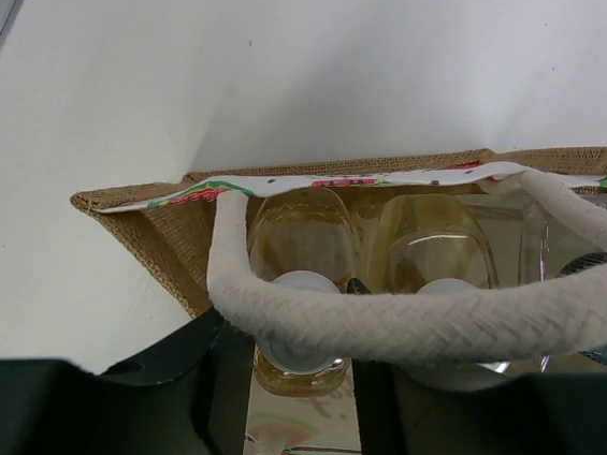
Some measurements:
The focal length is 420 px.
What is the depth value of pixel x=245, y=127?
a) 0.303 meters
b) 0.177 meters
Answer: a) 0.303 meters
Pixel x=54, y=166 is less than 0.1 meters from camera, true?
a) Yes
b) No
Answer: b) No
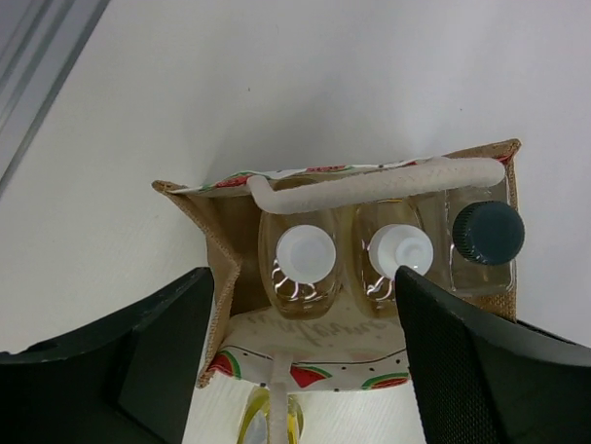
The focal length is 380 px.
What is the depth value of the dark grey cap located at x=488, y=232?
a) 0.201 meters
b) 0.120 meters
Answer: a) 0.201 meters
Pixel x=148, y=46 is less than 0.3 meters from camera, true?
a) No
b) Yes
Answer: a) No
